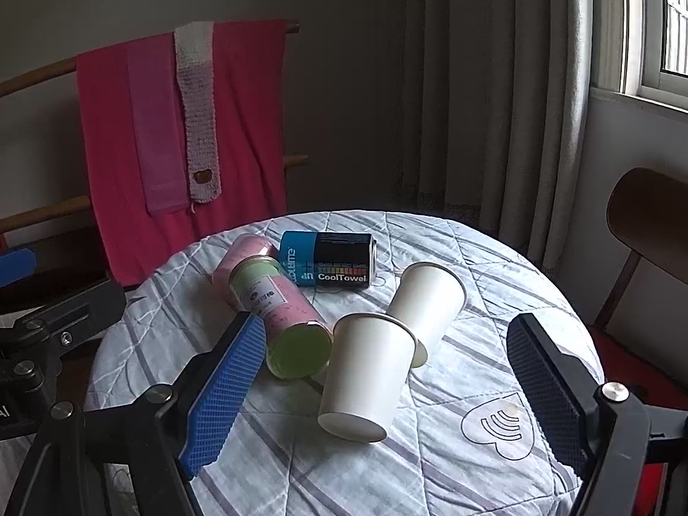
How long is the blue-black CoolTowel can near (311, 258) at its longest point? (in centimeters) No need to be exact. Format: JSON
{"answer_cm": 11}
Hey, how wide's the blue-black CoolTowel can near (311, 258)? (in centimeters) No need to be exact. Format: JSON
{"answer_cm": 6}
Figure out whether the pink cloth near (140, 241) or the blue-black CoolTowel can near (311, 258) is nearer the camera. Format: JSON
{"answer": "blue-black CoolTowel can"}
